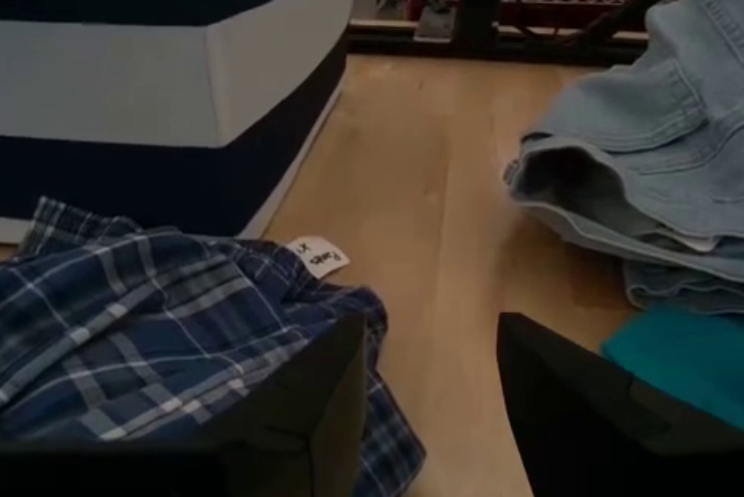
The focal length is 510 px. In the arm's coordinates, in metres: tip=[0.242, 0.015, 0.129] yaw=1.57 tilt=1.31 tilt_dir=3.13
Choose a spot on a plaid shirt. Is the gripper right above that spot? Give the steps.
Plaid shirt: at (130, 324)
Going straight down, the gripper lands: below the image
Error right in the image ~ -0.104 m
Error up in the image ~ 0.058 m
Image right, in the arm's axes = (cos(yaw), sin(yaw)) = (cos(1.57), sin(1.57)) = (0.001, 1.000)
Image up, in the arm's axes = (-sin(yaw), cos(yaw)) = (-1.000, 0.001)
Move = error right * image right + error up * image up = -0.104 * (0.001, 1.000) + 0.058 * (-1.000, 0.001) = (-0.058, -0.104) m
Target = tip + move = (0.242, 0.015) + (-0.058, -0.104) = (0.184, -0.089) m
Length of the move = sqrt((-0.058)**2 + (-0.104)**2) = 0.119 m
Lined up (within 0.02 m)? 0.119 >= 0.02, so no
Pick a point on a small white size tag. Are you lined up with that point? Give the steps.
Small white size tag: at (319, 253)
Going straight down, the gripper lands: below the image
Error right in the image ~ -0.054 m
Error up in the image ~ 0.200 m
Image right, in the arm's axes = (cos(yaw), sin(yaw)) = (cos(1.57), sin(1.57)) = (0.001, 1.000)
Image up, in the arm's axes = (-sin(yaw), cos(yaw)) = (-1.000, 0.001)
Move = error right * image right + error up * image up = -0.054 * (0.001, 1.000) + 0.200 * (-1.000, 0.001) = (-0.200, -0.054) m
Target = tip + move = (0.242, 0.015) + (-0.200, -0.054) = (0.042, -0.039) m
Length of the move = sqrt((-0.200)**2 + (-0.054)**2) = 0.207 m
Lined up (within 0.02 m)? 0.207 >= 0.02, so no
